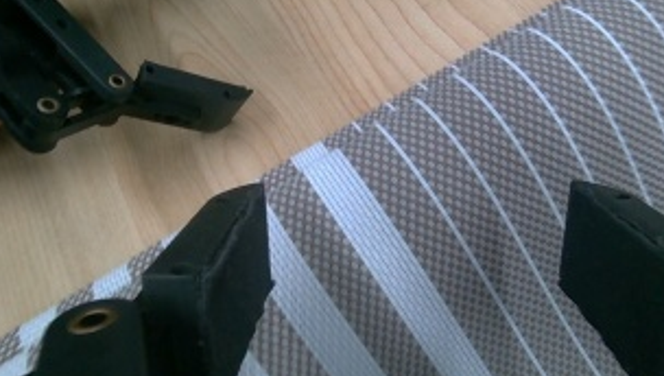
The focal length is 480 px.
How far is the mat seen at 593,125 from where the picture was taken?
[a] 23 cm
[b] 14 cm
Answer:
b
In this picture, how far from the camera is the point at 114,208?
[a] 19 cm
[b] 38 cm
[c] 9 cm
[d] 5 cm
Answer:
a
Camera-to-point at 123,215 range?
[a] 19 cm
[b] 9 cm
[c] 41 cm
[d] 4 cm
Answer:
a
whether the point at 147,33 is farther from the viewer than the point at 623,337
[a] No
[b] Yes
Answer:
b
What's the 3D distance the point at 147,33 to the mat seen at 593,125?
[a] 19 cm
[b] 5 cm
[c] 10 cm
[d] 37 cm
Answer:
a
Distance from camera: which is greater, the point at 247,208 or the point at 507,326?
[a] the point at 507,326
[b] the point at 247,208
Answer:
a
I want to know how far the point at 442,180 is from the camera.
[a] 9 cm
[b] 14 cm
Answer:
b
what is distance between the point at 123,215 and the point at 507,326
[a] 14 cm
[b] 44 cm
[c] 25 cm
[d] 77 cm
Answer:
a
